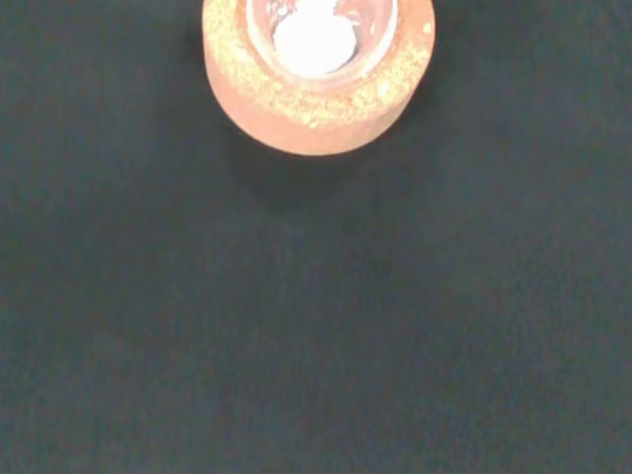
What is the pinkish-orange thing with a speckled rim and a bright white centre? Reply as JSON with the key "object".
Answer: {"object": "round holder, possibly a candle holder"}
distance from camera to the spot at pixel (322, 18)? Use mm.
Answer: 267 mm
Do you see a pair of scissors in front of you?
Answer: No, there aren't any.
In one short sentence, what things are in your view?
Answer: A round, pinkish-orange object with a bright hollow centre sits on a plain dark surface.
